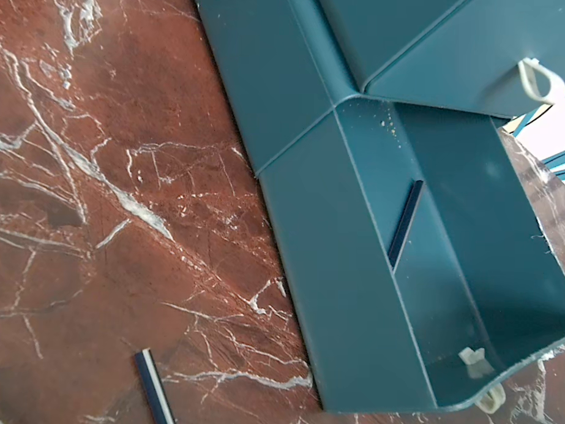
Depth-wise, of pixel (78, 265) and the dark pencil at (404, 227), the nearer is pixel (78, 265).
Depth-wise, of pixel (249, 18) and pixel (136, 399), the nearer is pixel (136, 399).
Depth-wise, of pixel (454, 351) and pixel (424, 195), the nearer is pixel (454, 351).
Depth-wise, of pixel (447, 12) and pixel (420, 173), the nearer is pixel (447, 12).
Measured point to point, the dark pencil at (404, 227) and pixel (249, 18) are 0.175 meters apart.
